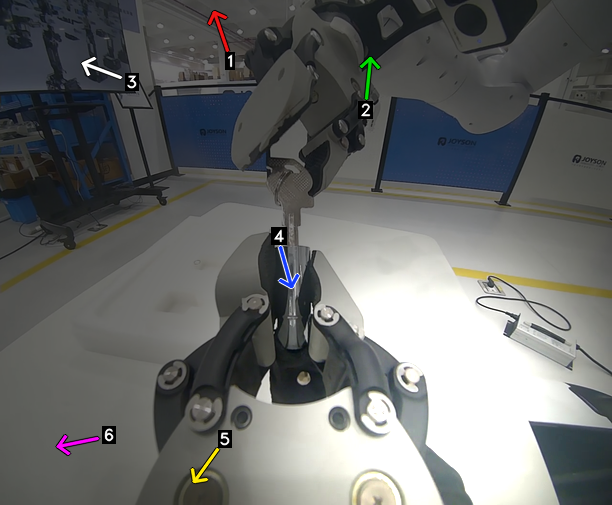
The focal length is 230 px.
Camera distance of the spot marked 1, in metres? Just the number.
3.911
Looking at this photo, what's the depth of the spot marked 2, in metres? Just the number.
0.181
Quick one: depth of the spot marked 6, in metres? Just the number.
0.176
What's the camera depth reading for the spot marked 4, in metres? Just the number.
0.120
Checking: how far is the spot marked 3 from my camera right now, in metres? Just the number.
1.586
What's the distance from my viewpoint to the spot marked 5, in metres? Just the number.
0.048
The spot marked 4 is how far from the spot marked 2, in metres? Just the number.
0.201
